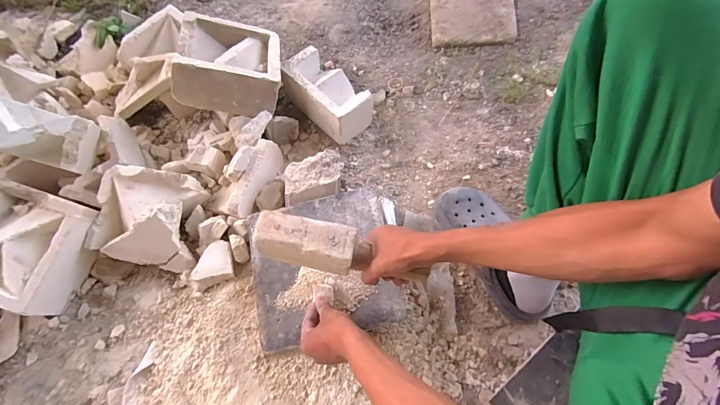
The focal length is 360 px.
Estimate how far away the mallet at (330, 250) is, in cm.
50.2
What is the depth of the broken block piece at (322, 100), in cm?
80.6
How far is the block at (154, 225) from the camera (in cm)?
67.6
